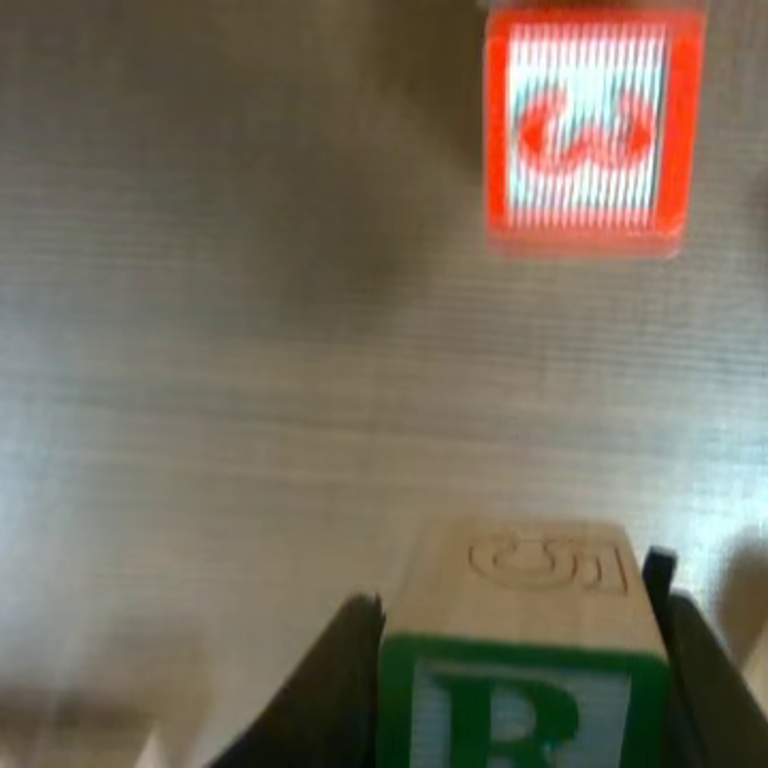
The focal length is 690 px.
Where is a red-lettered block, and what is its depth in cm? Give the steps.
Position in the image: (589, 71)
Endpoints: (487, 128), (693, 134)
Apparent span = sqrt((693 - 487)^2 + (134 - 128)^2) = 206 px
Real span ≈ 2.9 cm
Distance from the camera = focal length * real span / apparent span = 690 * 2.9 / 206 = 9.7 cm
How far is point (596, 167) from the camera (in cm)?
10.1
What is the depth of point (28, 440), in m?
0.15
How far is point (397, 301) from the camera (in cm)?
14.1
